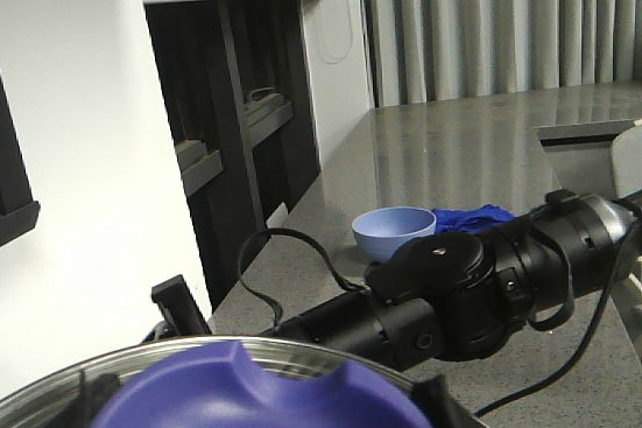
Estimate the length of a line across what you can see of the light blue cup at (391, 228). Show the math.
Actual size ≈ 14.6 cm
Edge pixels: (358, 245), (428, 210)
Size in pixels = √((428 − 358)² + (245 − 210)²) = 78 px
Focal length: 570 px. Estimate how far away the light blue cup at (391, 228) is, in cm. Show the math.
Distance from the camera = focal length × actual size ÷ size in pixels = 570 × 14.6 ÷ 78 = 106.7 cm
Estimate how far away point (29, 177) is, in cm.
56.0
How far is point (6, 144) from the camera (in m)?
0.440
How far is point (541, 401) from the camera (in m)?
0.633
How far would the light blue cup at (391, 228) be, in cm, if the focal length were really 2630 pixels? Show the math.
Distance from the camera = focal length × actual size ÷ size in pixels = 2630 × 14.6 ÷ 78 = 492.3 cm
